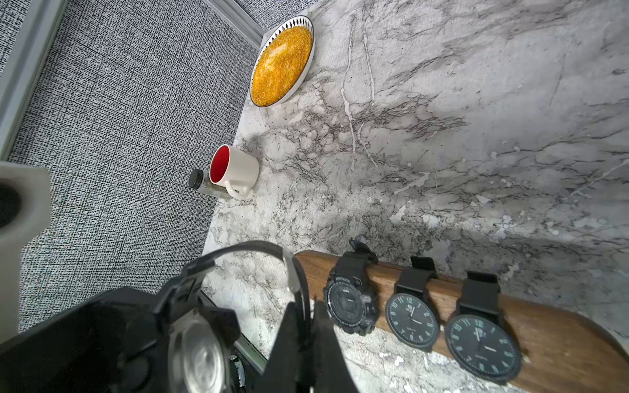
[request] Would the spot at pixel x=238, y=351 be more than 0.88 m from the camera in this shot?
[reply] nope
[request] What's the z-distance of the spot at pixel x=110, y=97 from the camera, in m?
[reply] 0.50
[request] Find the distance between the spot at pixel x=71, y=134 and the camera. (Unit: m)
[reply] 0.46
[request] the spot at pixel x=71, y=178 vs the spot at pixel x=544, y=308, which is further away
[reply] spot at pixel x=71, y=178
